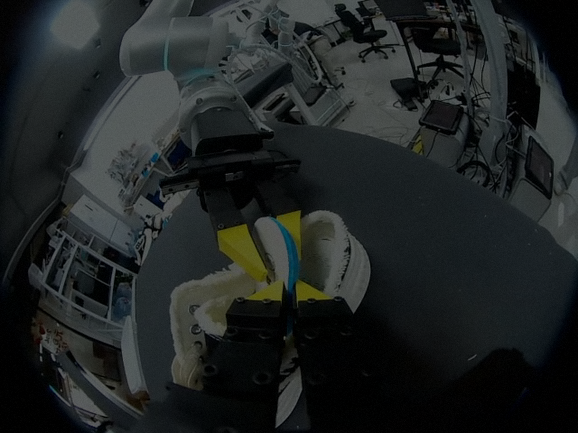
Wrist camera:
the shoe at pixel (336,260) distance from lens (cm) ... 11.7
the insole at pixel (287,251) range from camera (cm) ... 10.8
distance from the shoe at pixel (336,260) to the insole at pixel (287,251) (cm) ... 3.4
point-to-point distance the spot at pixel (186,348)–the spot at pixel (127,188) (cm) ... 469.2
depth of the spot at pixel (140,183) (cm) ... 317.2
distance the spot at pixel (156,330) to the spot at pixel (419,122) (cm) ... 117.2
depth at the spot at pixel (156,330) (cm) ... 27.1
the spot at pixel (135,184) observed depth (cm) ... 325.5
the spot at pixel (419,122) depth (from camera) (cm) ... 66.2
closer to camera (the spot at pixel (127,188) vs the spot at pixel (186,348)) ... spot at pixel (186,348)
